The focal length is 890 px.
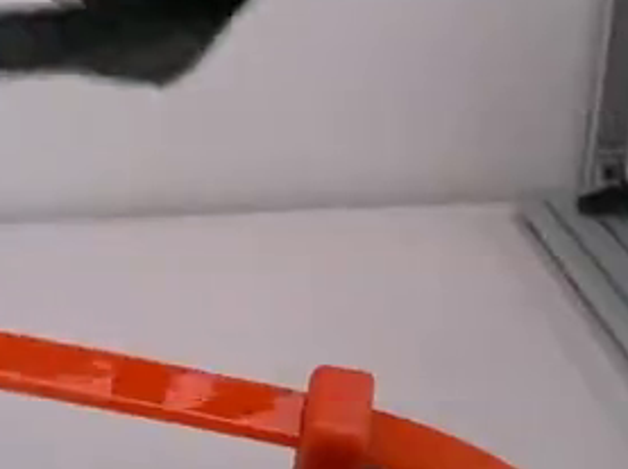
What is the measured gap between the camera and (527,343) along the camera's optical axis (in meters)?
0.741

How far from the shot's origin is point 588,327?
762 millimetres

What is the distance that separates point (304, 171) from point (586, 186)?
308mm

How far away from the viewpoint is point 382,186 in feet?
3.243

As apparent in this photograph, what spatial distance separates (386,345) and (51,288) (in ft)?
1.054

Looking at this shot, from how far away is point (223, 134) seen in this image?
0.945m

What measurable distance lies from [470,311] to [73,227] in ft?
1.425

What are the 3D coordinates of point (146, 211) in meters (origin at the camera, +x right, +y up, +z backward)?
(-0.184, 0.026, -0.979)

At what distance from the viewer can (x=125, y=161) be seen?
94.9cm

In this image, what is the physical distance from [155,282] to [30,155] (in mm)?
218

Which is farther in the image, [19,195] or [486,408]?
[19,195]

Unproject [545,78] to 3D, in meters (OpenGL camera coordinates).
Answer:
(0.250, 0.170, -0.947)

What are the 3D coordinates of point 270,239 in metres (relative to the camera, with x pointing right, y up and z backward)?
(-0.045, -0.004, -0.924)

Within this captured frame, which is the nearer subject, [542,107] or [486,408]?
[486,408]

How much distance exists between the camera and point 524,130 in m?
0.971

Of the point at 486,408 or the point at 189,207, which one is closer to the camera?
the point at 486,408

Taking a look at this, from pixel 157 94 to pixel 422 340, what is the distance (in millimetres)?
385

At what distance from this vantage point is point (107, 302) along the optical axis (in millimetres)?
809

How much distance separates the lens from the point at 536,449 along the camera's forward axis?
2.034ft

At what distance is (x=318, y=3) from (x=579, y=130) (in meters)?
0.326

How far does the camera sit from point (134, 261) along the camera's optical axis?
2.899 feet
